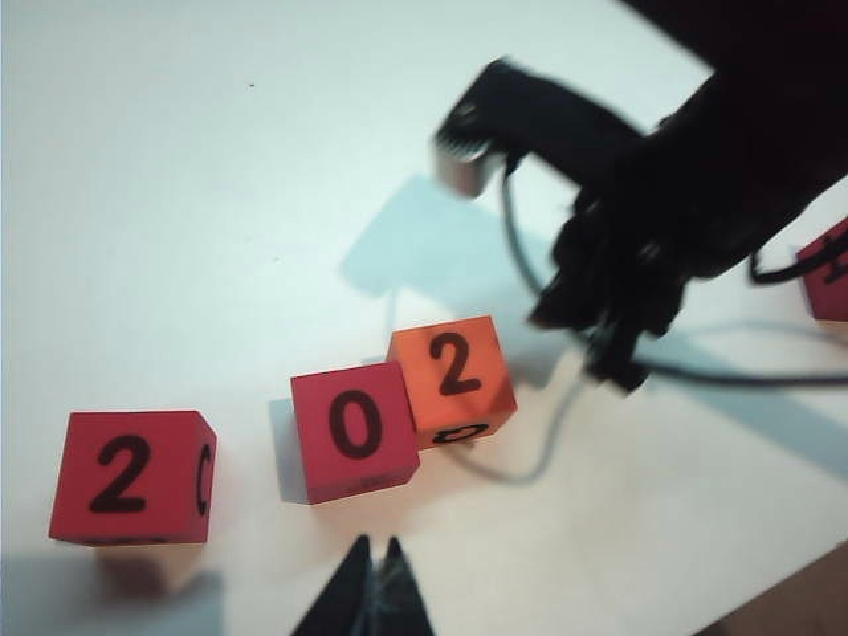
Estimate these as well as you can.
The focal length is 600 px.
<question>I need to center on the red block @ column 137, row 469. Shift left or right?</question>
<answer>Looks like left.</answer>
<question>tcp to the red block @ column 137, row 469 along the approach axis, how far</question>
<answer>About 12.2 centimetres.</answer>
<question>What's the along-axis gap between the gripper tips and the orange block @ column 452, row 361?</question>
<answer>Roughly 17.9 centimetres ahead of the tips.</answer>
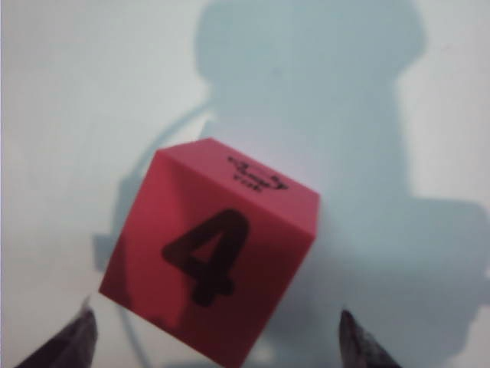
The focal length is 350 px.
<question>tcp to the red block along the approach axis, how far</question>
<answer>About 1.3 centimetres.</answer>
